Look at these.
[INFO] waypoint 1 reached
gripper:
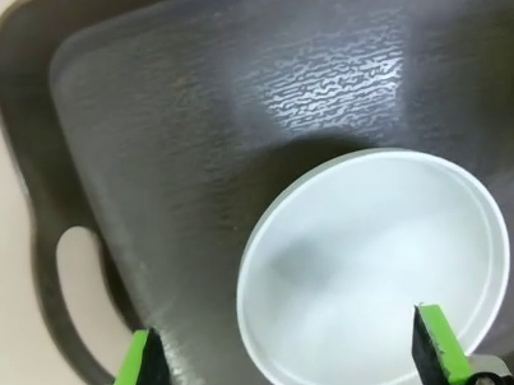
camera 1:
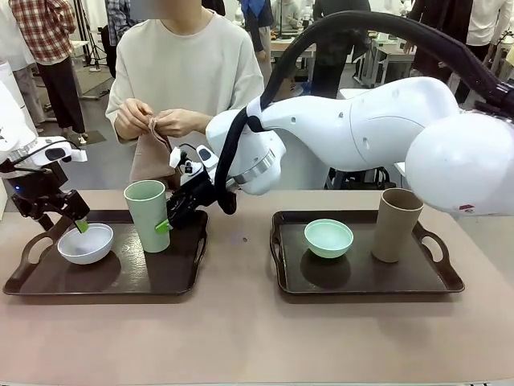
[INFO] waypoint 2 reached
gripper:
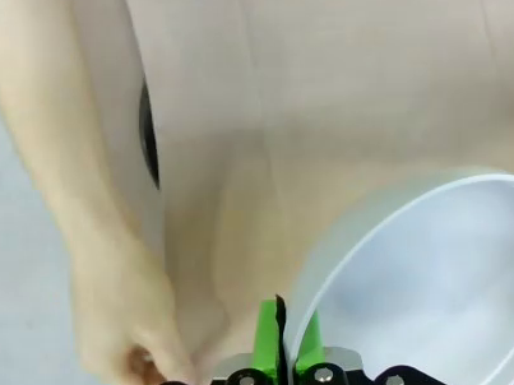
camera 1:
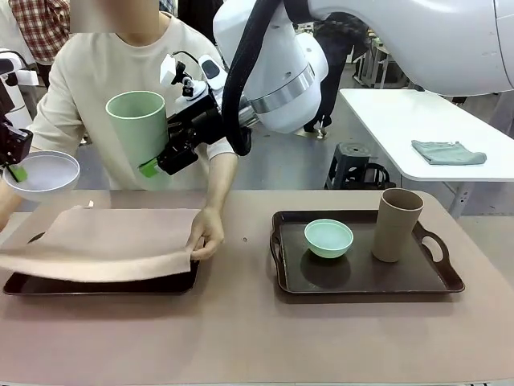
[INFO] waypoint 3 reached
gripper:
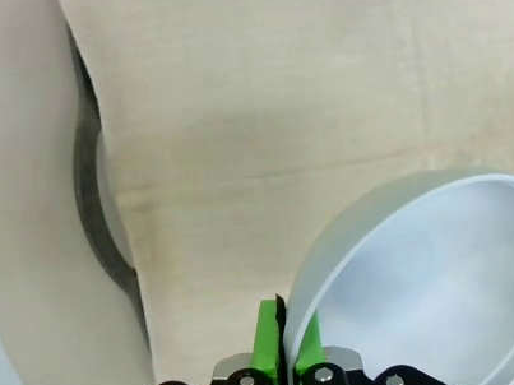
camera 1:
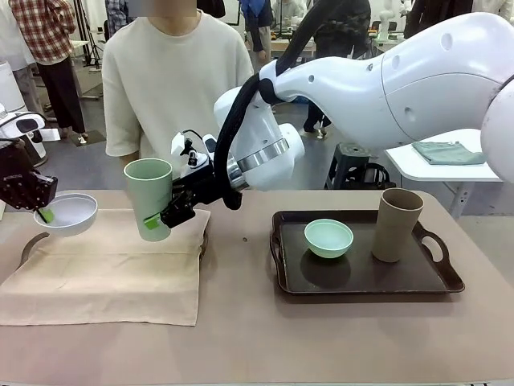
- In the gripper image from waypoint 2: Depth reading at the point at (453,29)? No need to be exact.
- The depth is 36 centimeters.
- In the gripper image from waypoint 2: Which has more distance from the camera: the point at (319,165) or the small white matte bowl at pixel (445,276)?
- That would be the point at (319,165).
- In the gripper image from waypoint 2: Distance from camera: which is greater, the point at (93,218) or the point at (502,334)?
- The point at (93,218) is deeper.
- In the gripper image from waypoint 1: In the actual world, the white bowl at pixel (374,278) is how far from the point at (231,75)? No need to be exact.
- About 11 centimeters.
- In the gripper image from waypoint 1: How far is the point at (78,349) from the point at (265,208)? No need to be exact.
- 12 centimeters
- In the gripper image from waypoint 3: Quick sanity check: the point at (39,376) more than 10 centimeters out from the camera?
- yes
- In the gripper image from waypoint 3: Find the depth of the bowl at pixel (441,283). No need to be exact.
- It's about 17 centimeters away.
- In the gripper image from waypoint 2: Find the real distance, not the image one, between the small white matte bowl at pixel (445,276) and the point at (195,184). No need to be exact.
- They're about 25 centimeters apart.
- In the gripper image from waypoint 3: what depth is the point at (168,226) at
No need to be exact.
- Estimated at 26 centimeters.
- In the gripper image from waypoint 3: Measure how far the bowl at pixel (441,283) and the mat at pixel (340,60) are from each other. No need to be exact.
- 14 centimeters or so.
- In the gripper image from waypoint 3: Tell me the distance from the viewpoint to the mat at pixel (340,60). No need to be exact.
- Somewhere near 25 centimeters.
